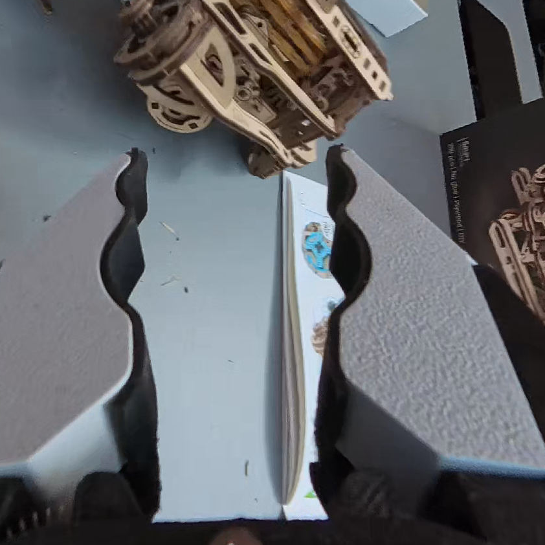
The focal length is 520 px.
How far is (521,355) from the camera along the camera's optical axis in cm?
8.1

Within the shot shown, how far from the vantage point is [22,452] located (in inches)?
2.59

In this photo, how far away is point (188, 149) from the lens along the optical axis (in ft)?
0.747

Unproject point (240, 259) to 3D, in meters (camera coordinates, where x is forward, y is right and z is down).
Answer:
(0.241, -0.016, -0.009)

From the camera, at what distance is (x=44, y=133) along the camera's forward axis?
182 mm

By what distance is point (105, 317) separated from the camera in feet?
0.272

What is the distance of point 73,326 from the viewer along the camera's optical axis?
81mm

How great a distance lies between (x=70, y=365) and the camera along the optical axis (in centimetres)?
7.6

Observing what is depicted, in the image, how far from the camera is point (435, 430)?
0.071m

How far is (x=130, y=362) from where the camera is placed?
7.6 centimetres
